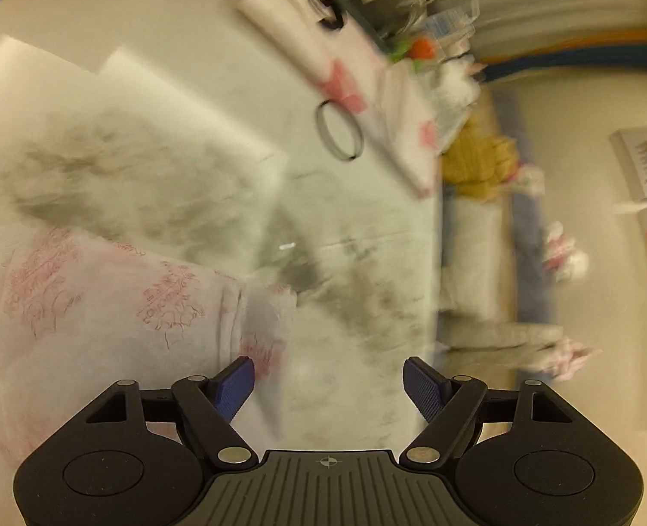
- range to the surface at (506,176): 133.0 cm.
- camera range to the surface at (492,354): 110.4 cm.
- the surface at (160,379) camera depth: 12.9 cm.
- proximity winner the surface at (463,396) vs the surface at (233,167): The surface at (463,396).
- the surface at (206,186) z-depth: 16.4 cm.
